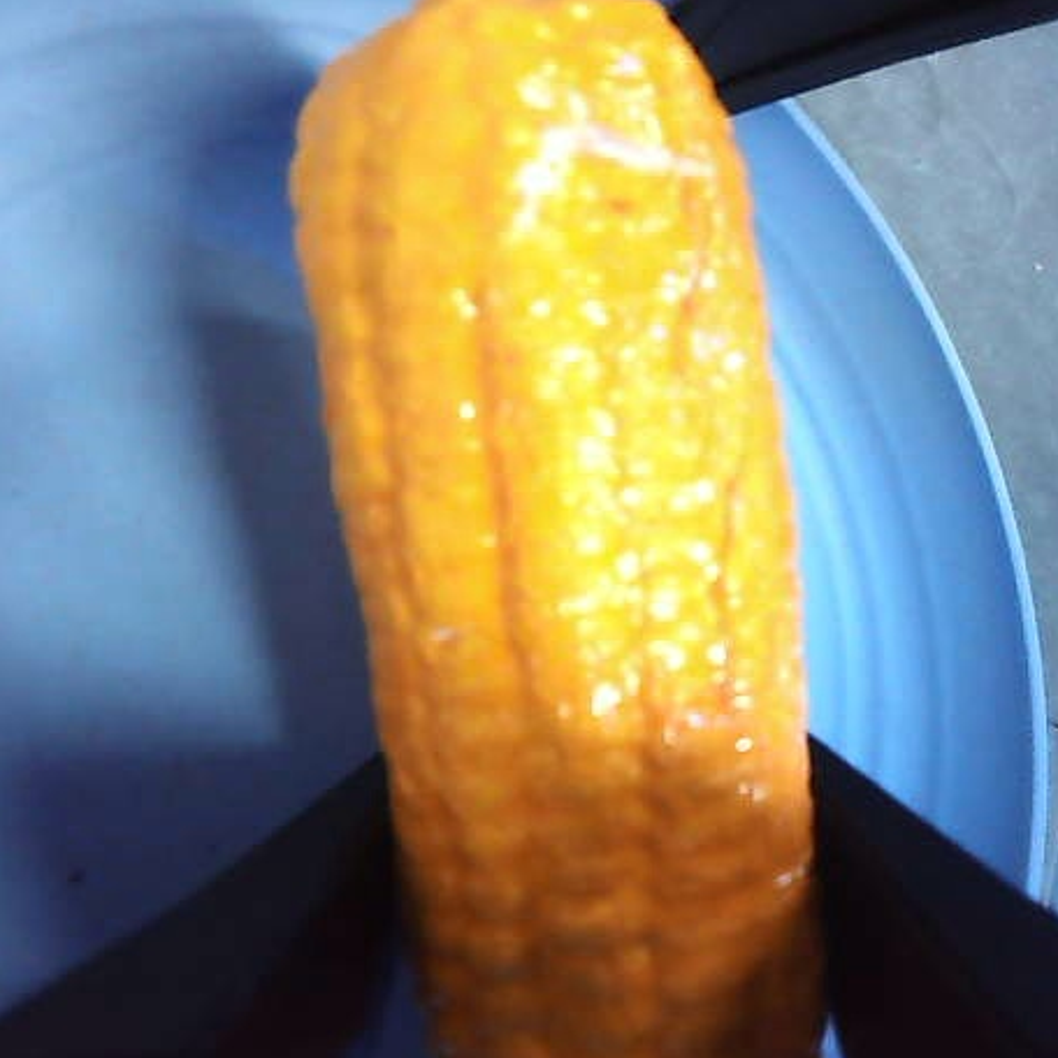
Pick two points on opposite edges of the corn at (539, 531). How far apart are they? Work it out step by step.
Physical span ≈ 4.4 cm
Edge pixels: (351, 559), (791, 494)
Span in the image = √((791 - 351)² + (559 - 494)²) = 445 px
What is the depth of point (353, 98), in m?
0.099
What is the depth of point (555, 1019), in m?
0.097
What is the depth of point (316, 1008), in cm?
9.1
